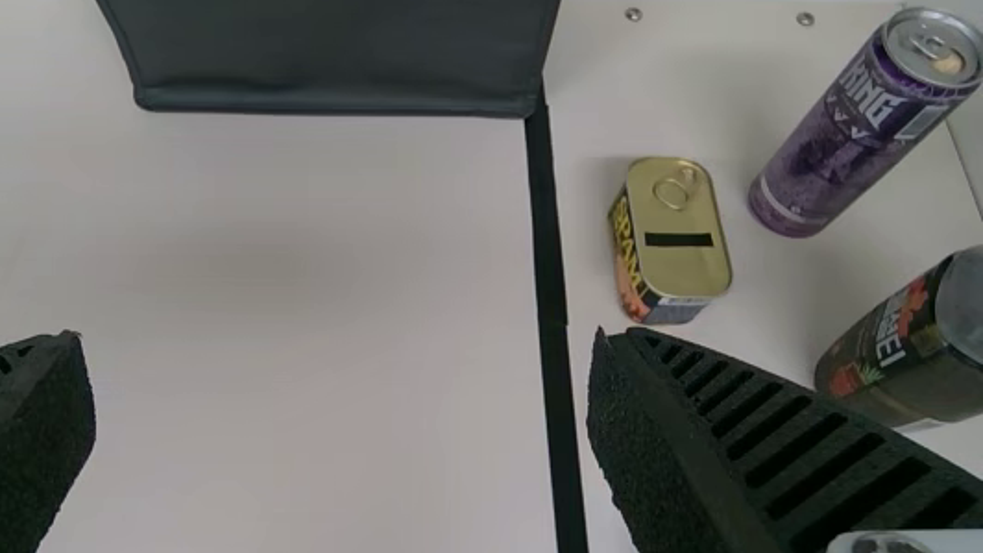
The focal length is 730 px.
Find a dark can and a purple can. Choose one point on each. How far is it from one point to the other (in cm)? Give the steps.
Dark can: at (906, 368), depth ≈ 37.2 cm
Purple can: at (919, 63), depth ≈ 37.3 cm
Offset across the image ≈ 15.8 cm
Depth offset = 37.3 - 37.2 = 0.1 cm
Total distance = sqrt(offset across the image^2 + depth offset^2) = sqrt(15.8^2 + 0.1^2) = 15.8 cm
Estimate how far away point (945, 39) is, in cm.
37.7
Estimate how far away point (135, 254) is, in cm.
48.8
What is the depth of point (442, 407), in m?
0.447
